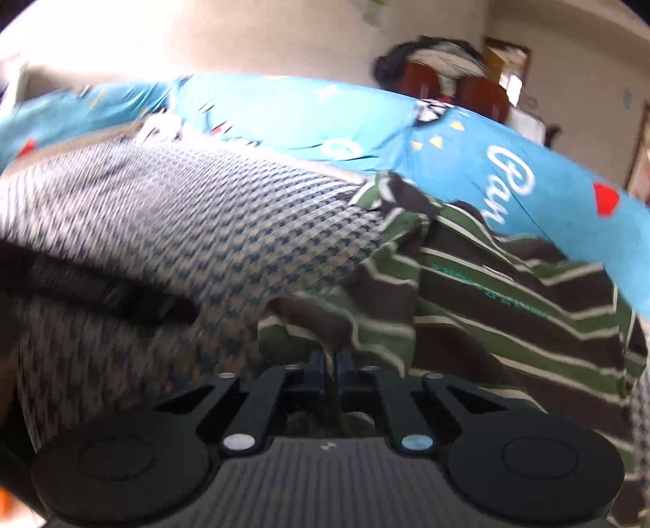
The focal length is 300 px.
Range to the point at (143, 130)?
65.1 centimeters
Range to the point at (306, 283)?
27.3 centimeters
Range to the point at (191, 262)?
27.6 centimeters
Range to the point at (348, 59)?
145.1 centimeters
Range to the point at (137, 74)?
80.0 centimeters
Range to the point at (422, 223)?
31.7 centimeters
